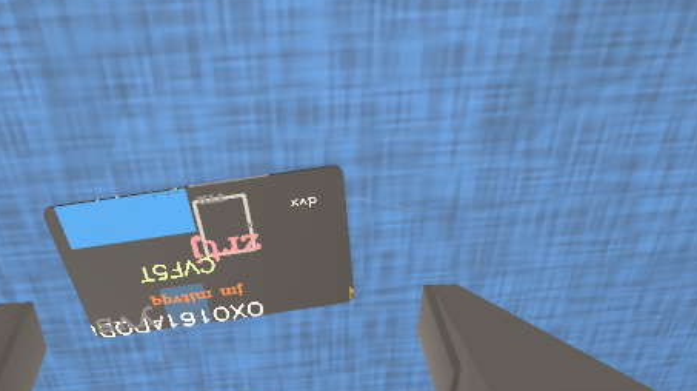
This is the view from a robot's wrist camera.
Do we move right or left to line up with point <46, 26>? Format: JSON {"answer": "left"}
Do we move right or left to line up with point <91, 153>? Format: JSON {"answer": "left"}
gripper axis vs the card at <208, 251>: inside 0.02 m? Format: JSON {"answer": true}
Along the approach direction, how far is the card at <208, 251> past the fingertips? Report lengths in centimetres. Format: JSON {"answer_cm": 2.9}
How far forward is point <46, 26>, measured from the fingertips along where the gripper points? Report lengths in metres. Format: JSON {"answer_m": 0.027}
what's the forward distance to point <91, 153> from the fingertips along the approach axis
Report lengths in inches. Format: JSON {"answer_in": 1.1}
